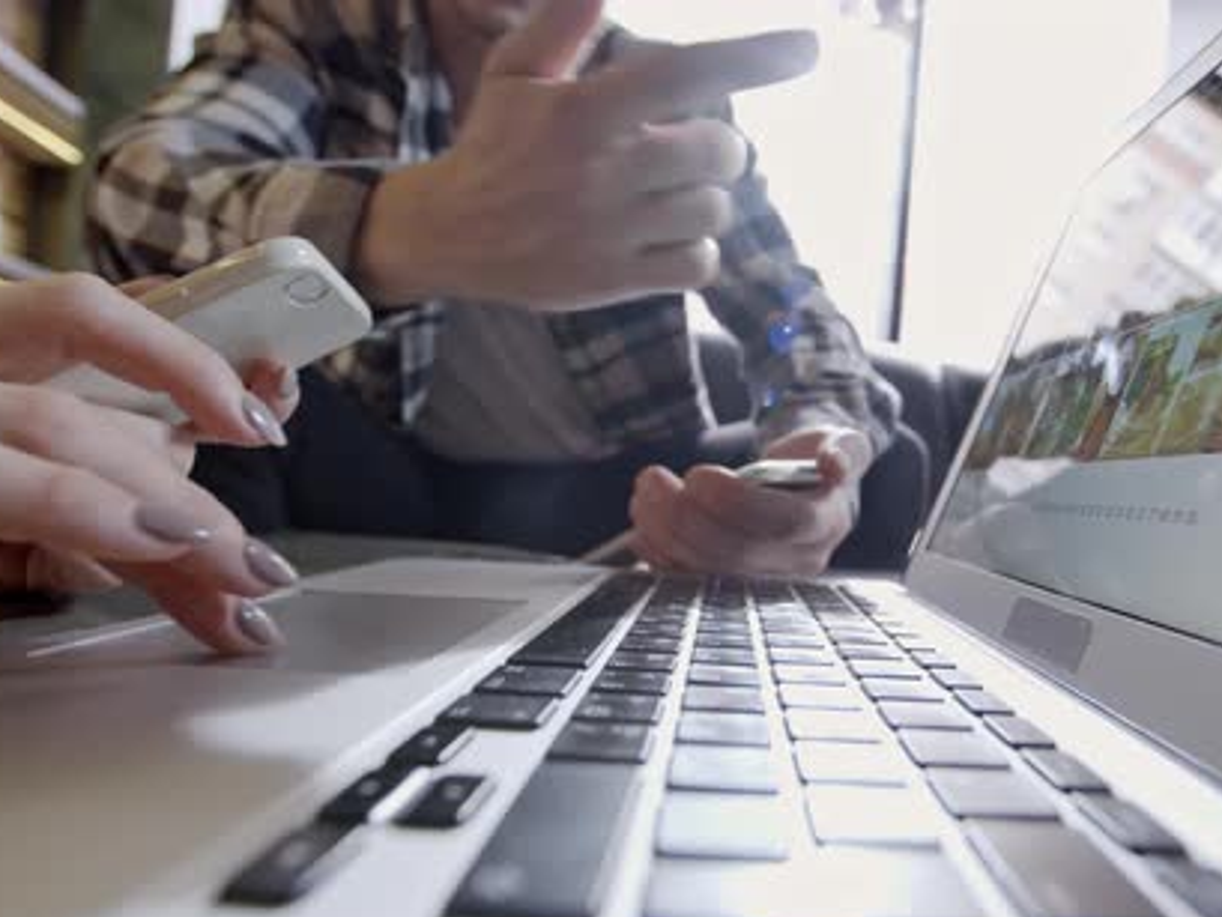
how far is the laptop key at (817, 897) from the laptop keyboard at (769, 790) in real life
My estimate is 2.0 cm.
Can you tell how far the laptop keyboard at (769, 790) is from the camera?
10.8 cm or so.
